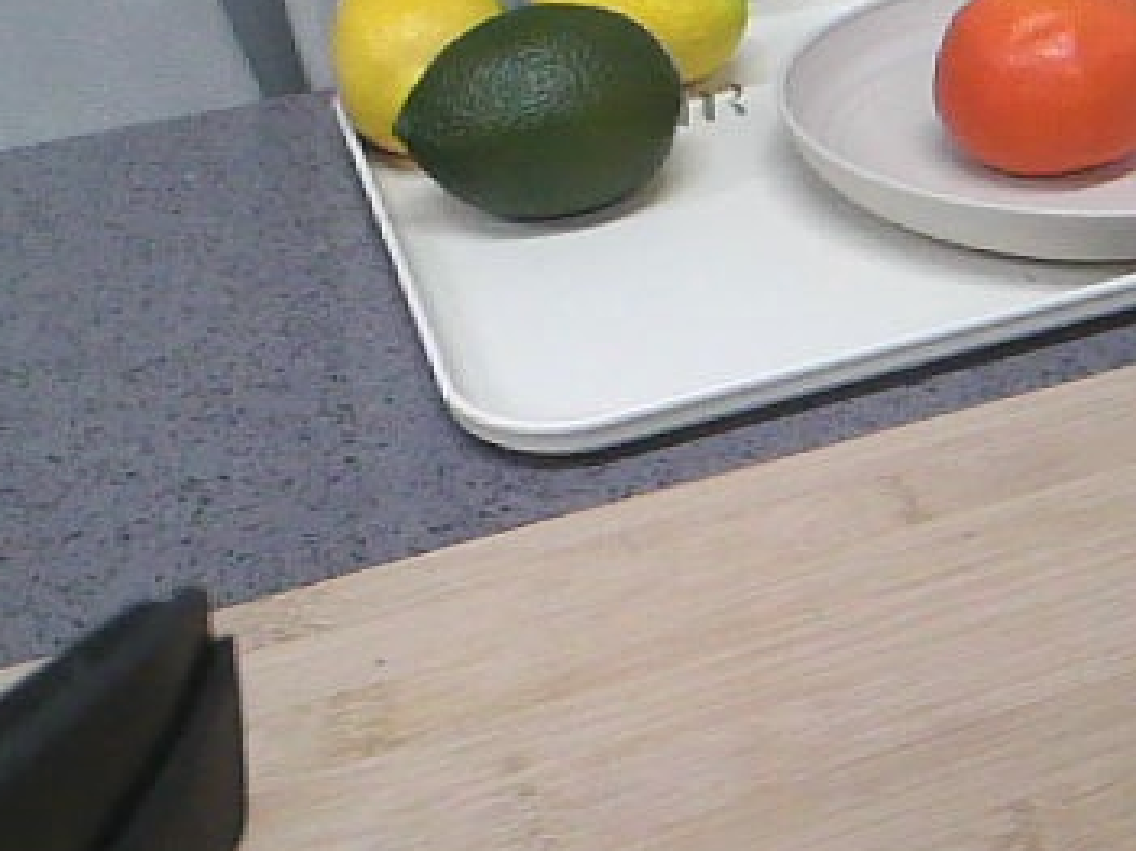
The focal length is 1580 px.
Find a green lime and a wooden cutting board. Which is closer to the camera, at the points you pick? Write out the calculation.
Green lime: pixel (542, 118), depth ≈ 46.3 cm
Wooden cutting board: pixel (749, 817), depth ≈ 27.6 cm
Depths: 27.6 < 46.3
Closer: wooden cutting board
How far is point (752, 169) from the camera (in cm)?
52.4
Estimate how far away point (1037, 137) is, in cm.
46.9
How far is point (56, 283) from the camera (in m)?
0.492
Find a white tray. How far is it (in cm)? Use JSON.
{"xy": [736, 289], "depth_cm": 45.8}
